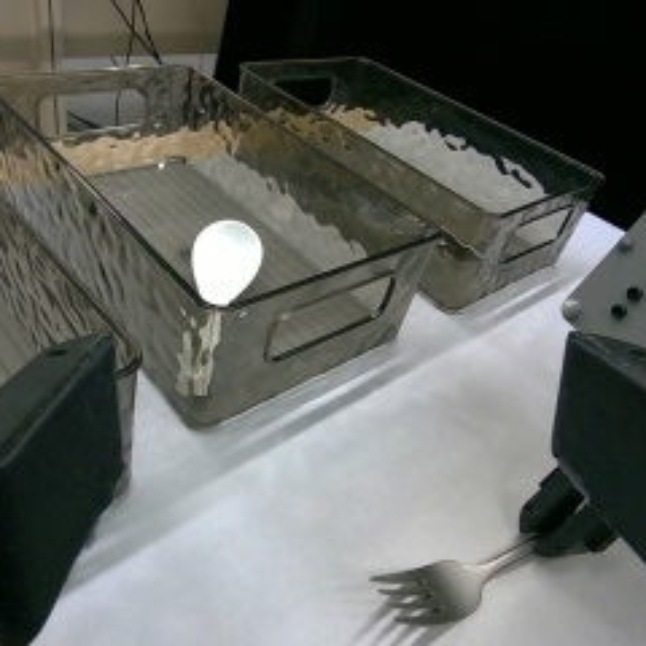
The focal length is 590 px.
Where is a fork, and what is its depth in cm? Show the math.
Pixel: (437, 590)
Edges: (454, 562), (468, 611)
Span in pixels = sqrt((468 - 454)**2 + (611 - 562)**2) = 51 px
Physical span ~ 1.9 cm
Depth = focal length * physical span / span in pixels = 590 * 1.9 / 51 = 22.0 cm
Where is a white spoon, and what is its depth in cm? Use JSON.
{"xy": [227, 243], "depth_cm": 36.2}
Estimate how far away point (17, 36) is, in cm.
142.9
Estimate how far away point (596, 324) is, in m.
0.189
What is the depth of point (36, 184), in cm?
33.7
